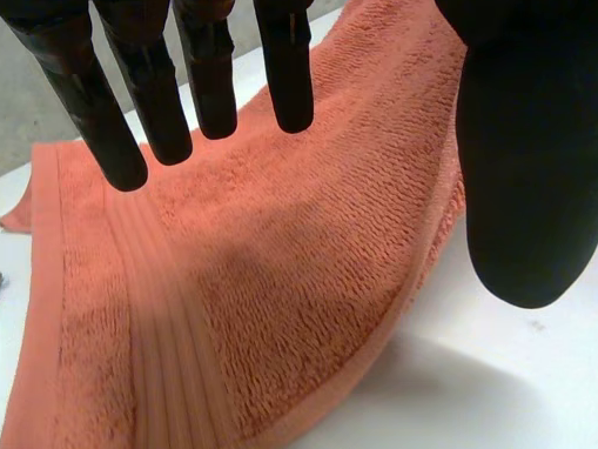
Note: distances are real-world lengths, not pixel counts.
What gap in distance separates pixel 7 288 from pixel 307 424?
0.211 m

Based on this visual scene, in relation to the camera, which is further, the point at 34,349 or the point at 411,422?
the point at 34,349

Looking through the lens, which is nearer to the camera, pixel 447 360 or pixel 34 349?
pixel 447 360

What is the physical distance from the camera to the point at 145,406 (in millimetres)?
159

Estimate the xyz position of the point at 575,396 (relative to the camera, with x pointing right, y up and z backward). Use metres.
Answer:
(0.077, -0.048, -0.128)

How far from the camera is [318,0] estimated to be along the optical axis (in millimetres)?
833

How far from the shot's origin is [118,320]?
7.80 inches

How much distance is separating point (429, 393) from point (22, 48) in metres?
0.608

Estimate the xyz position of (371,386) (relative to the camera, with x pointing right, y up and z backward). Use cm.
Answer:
(2.3, -5.2, -14.6)

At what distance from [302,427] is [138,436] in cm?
5.6

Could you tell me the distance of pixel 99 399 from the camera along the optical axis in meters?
0.164

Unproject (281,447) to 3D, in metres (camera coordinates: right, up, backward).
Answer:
(-0.005, -0.067, -0.135)

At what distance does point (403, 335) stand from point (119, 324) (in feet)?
0.392

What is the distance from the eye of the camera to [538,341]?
0.476 ft

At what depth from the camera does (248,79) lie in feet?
1.840

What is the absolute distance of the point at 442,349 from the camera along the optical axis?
0.151 metres

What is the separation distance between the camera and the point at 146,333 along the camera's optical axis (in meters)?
0.188

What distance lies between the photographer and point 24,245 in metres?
0.311

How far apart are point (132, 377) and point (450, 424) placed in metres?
0.114
